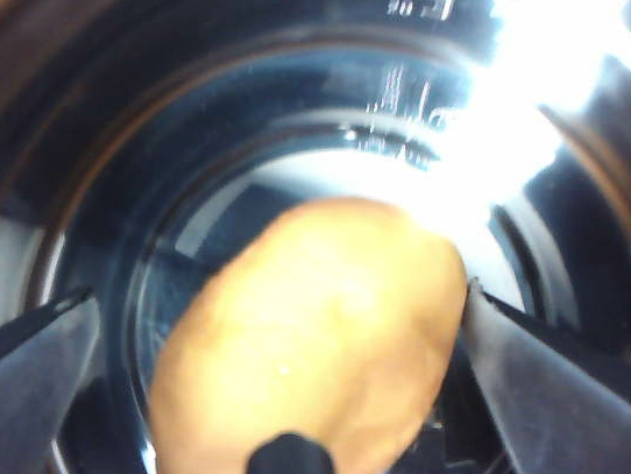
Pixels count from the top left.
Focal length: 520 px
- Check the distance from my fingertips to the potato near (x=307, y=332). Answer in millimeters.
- 34 mm.
